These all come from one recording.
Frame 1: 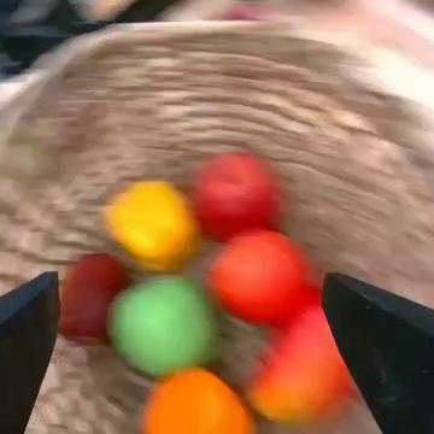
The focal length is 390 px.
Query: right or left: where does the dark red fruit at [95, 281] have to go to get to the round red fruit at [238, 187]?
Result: right
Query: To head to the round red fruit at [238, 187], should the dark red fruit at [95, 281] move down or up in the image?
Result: up
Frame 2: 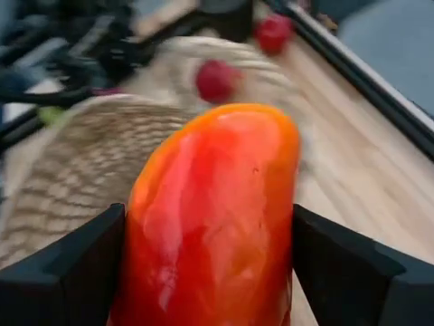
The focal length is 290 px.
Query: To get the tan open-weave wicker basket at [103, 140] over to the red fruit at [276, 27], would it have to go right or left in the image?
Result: right
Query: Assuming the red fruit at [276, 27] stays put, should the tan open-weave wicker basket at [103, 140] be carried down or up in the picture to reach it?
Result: up
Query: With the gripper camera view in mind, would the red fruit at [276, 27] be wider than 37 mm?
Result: yep
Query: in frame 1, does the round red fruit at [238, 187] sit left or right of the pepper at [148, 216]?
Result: right
